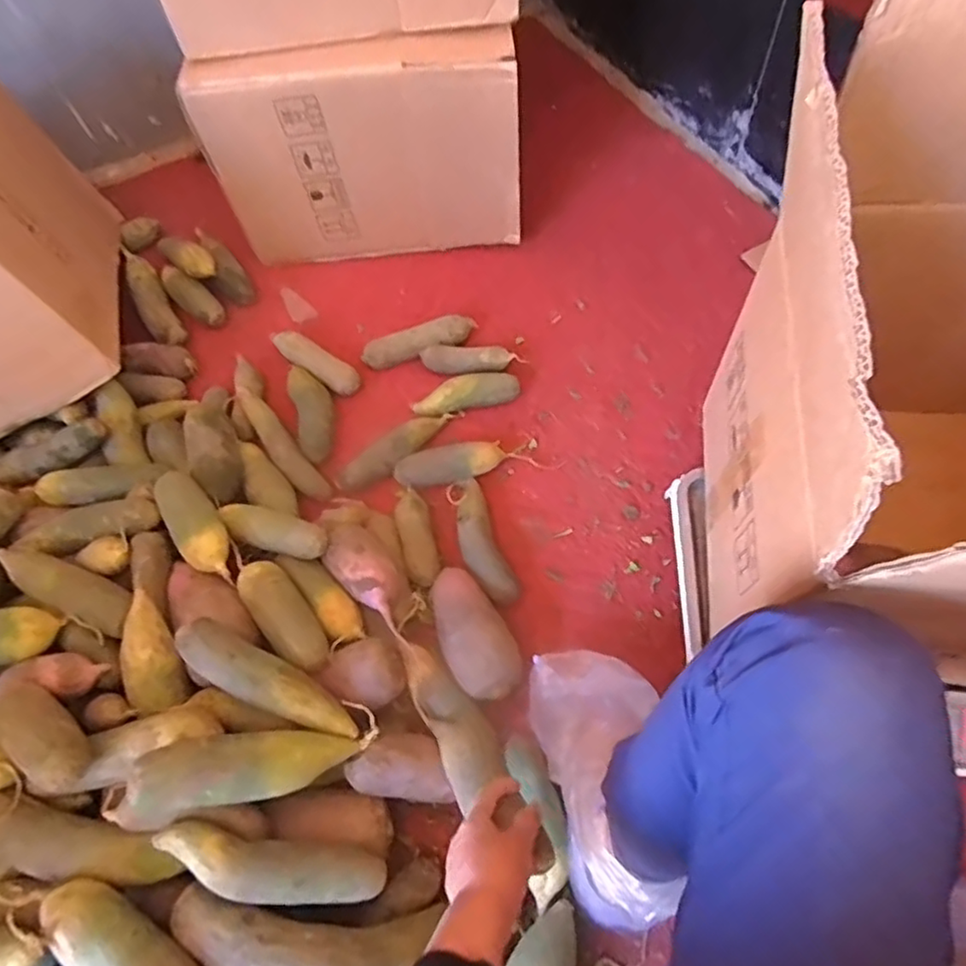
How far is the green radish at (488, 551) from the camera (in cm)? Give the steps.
Opposite edges: (457, 484), (504, 605)
Actual size ~ 17.0 cm
Size in the image = sqrt((504 - 457)**2 + (605 - 484)**2) = 130 px
Focal length ~ 630 px
Distance from the camera = focal length * actual size / size in the image = 630 * 17.0 / 130 = 82.4 cm
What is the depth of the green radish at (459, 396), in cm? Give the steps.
Opposite edges: (412, 405), (520, 386)
Actual size ~ 16.1 cm
Size in the image = sqrt((520 - 412)**2 + (405 - 386)**2) = 110 px
Distance from the camera = focal length * actual size / size in the image = 630 * 16.1 / 110 = 92.2 cm
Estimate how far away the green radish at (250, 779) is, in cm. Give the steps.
Opposite edges: (103, 811), (369, 737)
Actual size ~ 27.2 cm
Size in the image = sqrt((369 - 103)**2 + (811 - 737)**2) = 276 px
Distance from the camera = focal length * actual size / size in the image = 630 * 27.2 / 276 = 62.1 cm
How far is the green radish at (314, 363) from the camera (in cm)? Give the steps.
Opposite edges: (276, 334), (358, 389)
Actual size ~ 15.3 cm
Size in the image = sqrt((358 - 276)**2 + (389 - 334)**2) = 99 px
Distance from the camera = focal length * actual size / size in the image = 630 * 15.3 / 99 = 97.4 cm
